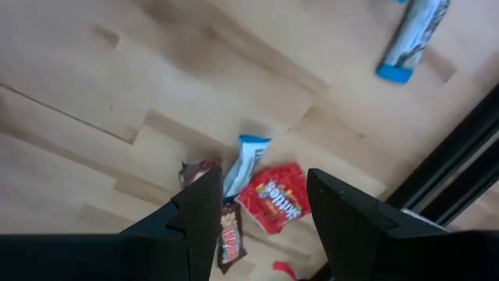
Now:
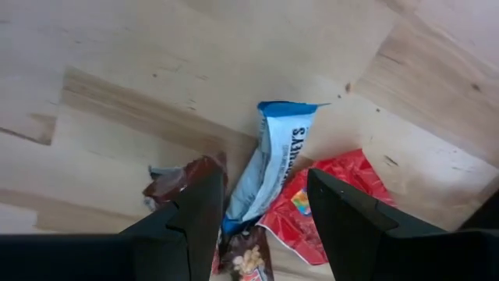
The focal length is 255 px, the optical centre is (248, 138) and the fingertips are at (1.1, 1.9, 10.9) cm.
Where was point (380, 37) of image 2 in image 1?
[306, 106]
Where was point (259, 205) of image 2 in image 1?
[235, 187]
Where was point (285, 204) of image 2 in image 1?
[253, 191]
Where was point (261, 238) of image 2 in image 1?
[237, 209]
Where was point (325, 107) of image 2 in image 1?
[276, 139]
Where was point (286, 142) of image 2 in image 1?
[251, 155]
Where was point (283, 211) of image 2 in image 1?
[251, 194]
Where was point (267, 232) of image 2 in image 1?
[240, 207]
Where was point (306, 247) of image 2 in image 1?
[264, 220]
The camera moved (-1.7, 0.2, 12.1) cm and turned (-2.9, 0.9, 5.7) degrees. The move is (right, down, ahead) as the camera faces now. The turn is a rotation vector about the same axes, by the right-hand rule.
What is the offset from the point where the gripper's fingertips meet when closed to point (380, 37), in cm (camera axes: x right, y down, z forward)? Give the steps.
Match in image 1: (306, 106)
Lens distortion: small
Corrected for the turn = (306, 106) rotated by (2.9, -0.9, -5.7) degrees = (298, 87)
Parallax in x = 298 − 380 = -82 px
Pixels from centre = 298 − 248 = 50 px
Depth = (focal length × move right − pixels from centre × move ahead) / parallax = (255 × (-1.7) − 50 × 12.1) / (-82) = (-433.5 − 605) / (-82) = -1038.5 / (-82) = 12.7 cm
Right of the camera = (x − centre x) × depth / focal length = (380 − 248) × 12.7 / 255 = 6.6 cm
Down from the camera = (y − centre y) × depth / focal length = (37 − 138) × 12.7 / 255 = -5.0 cm
From the fingertips = (right, down, depth) − fingertips = (6.6, -5.0, 12.7) − (1.1, 1.9, 10.9) = (5.5, -6.9, 1.8) cm
Would the fingertips close on that exact spot? no
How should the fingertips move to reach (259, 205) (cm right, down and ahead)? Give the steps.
Match in image 1: (235, 187)
Lens distortion: small
Corrected for the turn = (235, 187) rotated by (2.9, -0.9, -5.7) degrees = (235, 175)
Parallax in y = 175 − 205 = -30 px
Pixels from centre = 175 − 138 = 37 px
Depth = (focal length × move down − pixels from centre × move ahead) / parallax = (255 × 0.2 − 37 × 12.1) / (-30) = (51 − 447.7) / (-30) = -396.7 / (-30) = 13.2 cm
Right of the camera = (x − centre x) × depth / focal length = (259 − 248) × 13.2 / 255 = 0.6 cm
Down from the camera = (y − centre y) × depth / focal length = (205 − 138) × 13.2 / 255 = 3.5 cm
From the fingertips = (right, down, depth) − fingertips = (0.6, 3.5, 13.2) − (1.1, 1.9, 10.9) = (-0.5, 1.6, 2.3) cm
Would the fingertips close on that exact spot? no
